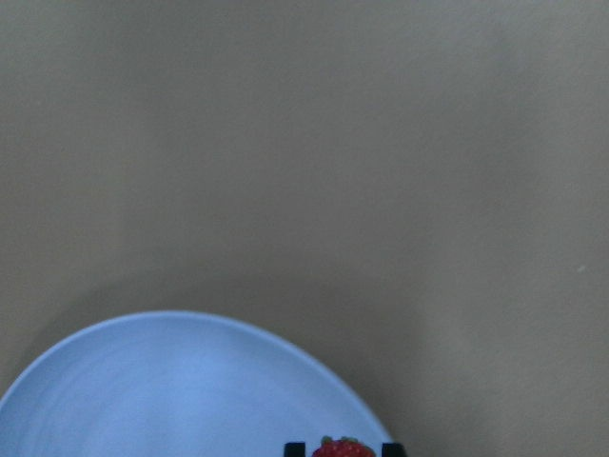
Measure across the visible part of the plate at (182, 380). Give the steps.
Physical span ≈ 16.8 cm
Edges: (12, 384), (344, 384)
Span in pixels = 344 − 12 = 332 px
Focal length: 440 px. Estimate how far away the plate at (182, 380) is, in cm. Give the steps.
Depth = focal length × physical span ÷ span in pixels = 440 × 16.8 ÷ 332 = 22.3 cm
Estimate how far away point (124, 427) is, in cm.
23.7
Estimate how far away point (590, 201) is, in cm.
20.4
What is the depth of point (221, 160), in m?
0.229
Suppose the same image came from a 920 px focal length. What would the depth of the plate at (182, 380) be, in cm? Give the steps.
Depth = focal length × physical span ÷ span in pixels = 920 × 16.8 ÷ 332 = 46.6 cm
